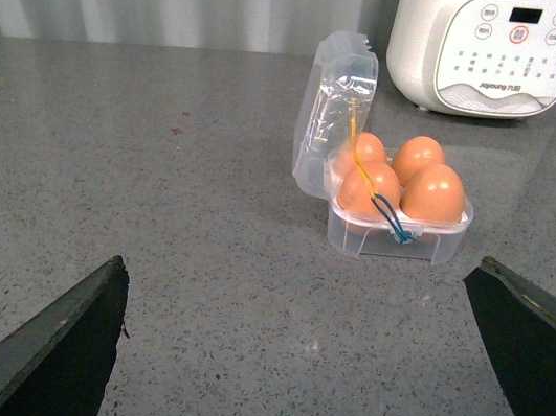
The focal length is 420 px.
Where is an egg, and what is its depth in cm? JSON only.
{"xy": [434, 198], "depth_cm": 27.5}
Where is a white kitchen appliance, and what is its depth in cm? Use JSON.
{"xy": [492, 33], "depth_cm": 44.2}
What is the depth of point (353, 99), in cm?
22.9
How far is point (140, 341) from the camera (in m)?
0.229
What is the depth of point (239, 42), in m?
0.747
